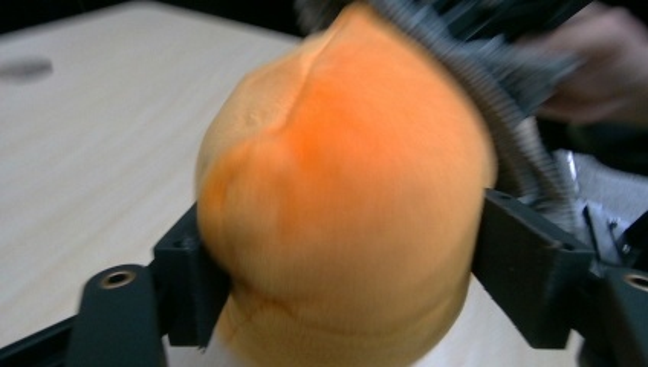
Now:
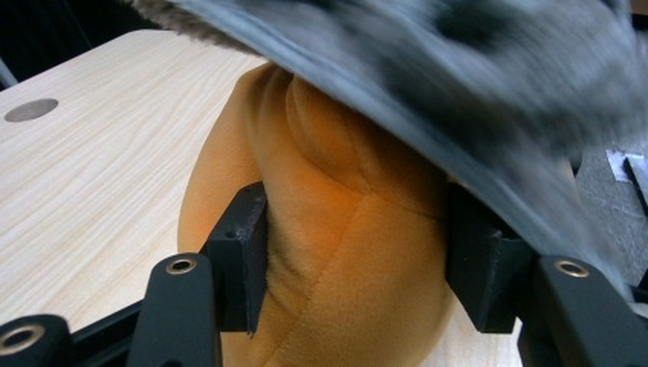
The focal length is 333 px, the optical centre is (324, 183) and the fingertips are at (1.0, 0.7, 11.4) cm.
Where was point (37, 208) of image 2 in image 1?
[24, 179]
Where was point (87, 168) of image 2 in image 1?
[83, 143]
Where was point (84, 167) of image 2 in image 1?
[79, 141]
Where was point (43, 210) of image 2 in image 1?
[31, 182]
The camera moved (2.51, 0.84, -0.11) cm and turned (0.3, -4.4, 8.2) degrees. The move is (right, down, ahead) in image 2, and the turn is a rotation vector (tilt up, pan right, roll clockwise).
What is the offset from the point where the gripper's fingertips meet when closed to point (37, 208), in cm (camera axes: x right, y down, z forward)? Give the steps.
Match in image 1: (24, 179)
Lens distortion: small
Without the rotation = (24, 179) rotated by (-0.3, 4.4, -8.2) degrees = (70, 219)
Parallax in x = 70 - 37 = 33 px
Pixels from centre = 70 - 324 = -254 px
Depth = (focal length * move right - pixels from centre * move ahead) / parallax = (333 * 2.51 - (-254) * (-0.11)) / 33 = (835.83 - 27.94) / 33 = 807.89 / 33 = 24.5 cm
Right of the camera ~ -21.3 cm
Down from the camera ~ 1.9 cm
Offset = (right, down, depth) - fingertips = (-21.3, 1.9, 24.5) - (1.0, 0.7, 11.4) = (-22.3, 1.2, 13.1) cm
Would closing now pinch that exact spot? no
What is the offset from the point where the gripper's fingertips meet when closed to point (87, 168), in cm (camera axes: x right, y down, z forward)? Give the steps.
Match in image 1: (83, 143)
Lens distortion: small
Without the rotation = (83, 143) rotated by (-0.3, 4.4, -8.2) degrees = (117, 178)
Parallax in x = 117 - 87 = 30 px
Pixels from centre = 117 - 324 = -207 px
Depth = (focal length * move right - pixels from centre * move ahead) / parallax = (333 * 2.51 - (-207) * (-0.11)) / 30 = (835.83 - 22.77) / 30 = 813.06 / 30 = 27.1 cm
Right of the camera = (x - centre x) * depth / focal length = (87 - 324) * 27.1 / 333 = -19.3 cm
Down from the camera = (y - centre y) * depth / focal length = (168 - 183) * 27.1 / 333 = -1.2 cm
Offset = (right, down, depth) - fingertips = (-19.3, -1.2, 27.1) - (1.0, 0.7, 11.4) = (-20.3, -1.9, 15.7) cm
Would closing now pinch that exact spot? no
